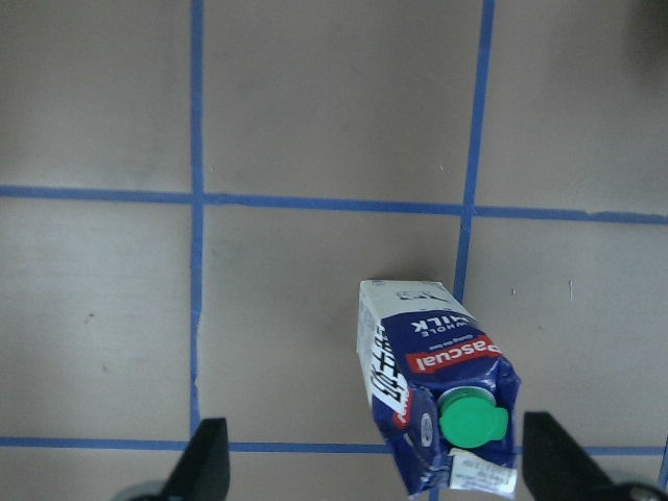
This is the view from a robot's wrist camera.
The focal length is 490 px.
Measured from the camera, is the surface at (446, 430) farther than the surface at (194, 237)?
no
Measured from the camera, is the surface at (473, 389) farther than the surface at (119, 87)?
no
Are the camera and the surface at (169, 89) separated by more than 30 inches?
no
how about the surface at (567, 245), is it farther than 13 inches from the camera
yes
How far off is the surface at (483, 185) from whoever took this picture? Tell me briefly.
Around 16.8 inches.
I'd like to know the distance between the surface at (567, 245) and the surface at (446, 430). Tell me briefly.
Approximately 10.2 inches.
